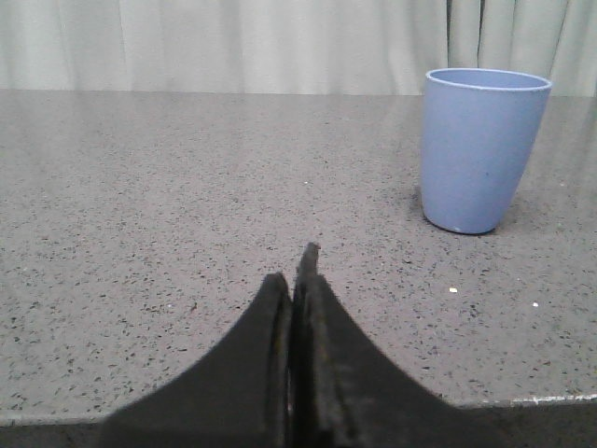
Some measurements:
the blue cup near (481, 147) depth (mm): 292
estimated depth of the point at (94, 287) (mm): 263
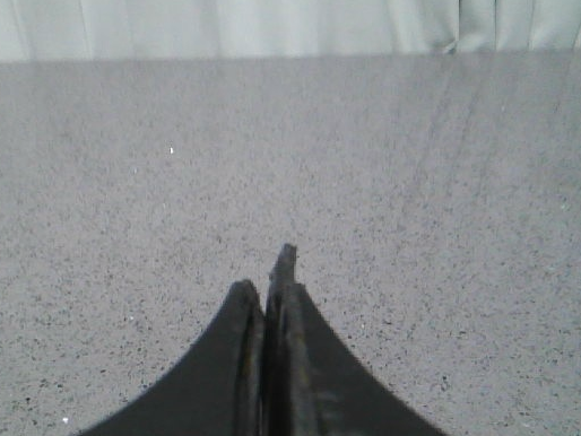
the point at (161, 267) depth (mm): 418
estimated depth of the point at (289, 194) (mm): 503
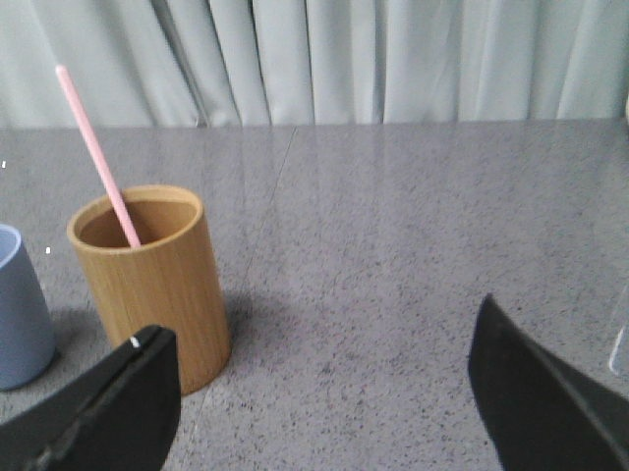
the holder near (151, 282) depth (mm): 287
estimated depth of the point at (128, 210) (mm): 338
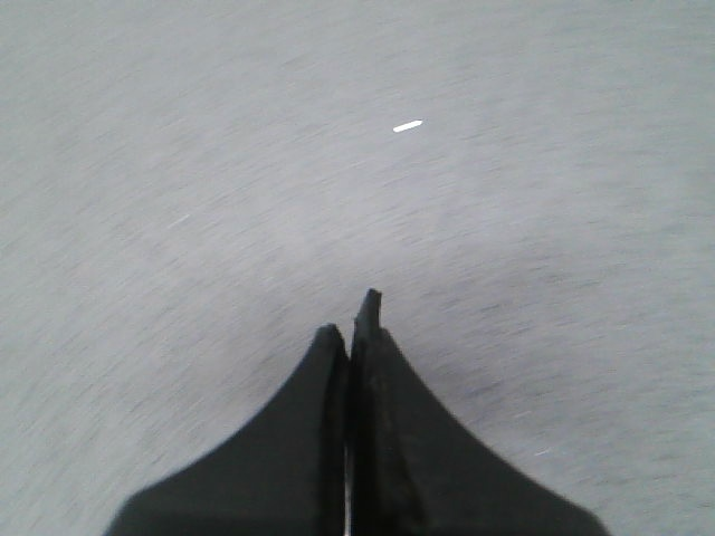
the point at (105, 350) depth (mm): 372
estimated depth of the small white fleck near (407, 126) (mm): 417
